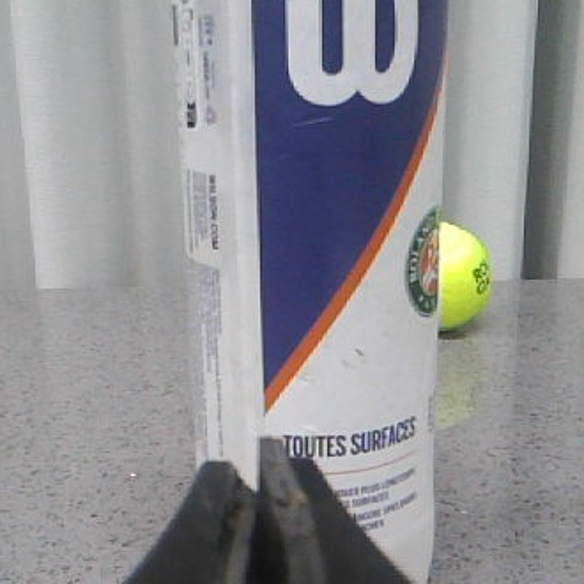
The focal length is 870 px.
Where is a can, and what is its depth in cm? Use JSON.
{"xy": [308, 34], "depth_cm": 20.3}
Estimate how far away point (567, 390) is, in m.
0.448
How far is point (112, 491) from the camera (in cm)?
36.1
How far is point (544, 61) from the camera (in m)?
0.633
